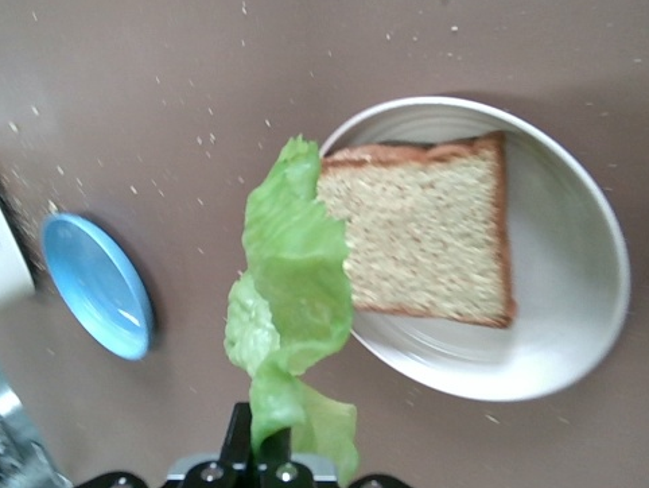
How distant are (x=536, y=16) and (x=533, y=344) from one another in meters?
0.184

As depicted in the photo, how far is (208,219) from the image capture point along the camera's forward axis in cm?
46.6

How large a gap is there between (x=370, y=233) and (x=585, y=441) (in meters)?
0.195

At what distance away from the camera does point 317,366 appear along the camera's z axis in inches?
18.54

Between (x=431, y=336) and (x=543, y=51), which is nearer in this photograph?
(x=543, y=51)

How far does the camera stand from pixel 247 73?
0.365 m

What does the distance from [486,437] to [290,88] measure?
289 mm

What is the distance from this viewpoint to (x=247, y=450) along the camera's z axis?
0.427 feet

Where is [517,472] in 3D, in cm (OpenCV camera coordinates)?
(14.2, 16.8, 38.8)

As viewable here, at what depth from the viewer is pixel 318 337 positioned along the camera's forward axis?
154mm

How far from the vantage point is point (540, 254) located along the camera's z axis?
0.975ft

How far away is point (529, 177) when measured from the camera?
281mm

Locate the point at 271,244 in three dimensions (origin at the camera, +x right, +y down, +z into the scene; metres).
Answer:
(-0.015, 0.000, 0.150)

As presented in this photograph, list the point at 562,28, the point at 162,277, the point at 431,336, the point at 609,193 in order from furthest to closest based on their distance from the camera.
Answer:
the point at 162,277, the point at 431,336, the point at 609,193, the point at 562,28

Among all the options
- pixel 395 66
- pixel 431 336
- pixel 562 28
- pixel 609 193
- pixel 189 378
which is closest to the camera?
pixel 562 28

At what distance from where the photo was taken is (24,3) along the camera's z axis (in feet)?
1.576

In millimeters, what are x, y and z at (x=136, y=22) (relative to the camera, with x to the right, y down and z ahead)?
(-149, -176, 404)

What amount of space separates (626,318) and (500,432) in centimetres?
13.7

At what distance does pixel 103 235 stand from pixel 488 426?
42.4 cm

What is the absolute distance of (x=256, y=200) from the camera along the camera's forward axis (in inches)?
6.12

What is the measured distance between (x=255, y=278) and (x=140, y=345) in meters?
0.505

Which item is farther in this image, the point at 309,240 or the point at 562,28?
the point at 562,28

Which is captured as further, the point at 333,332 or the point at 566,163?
the point at 566,163
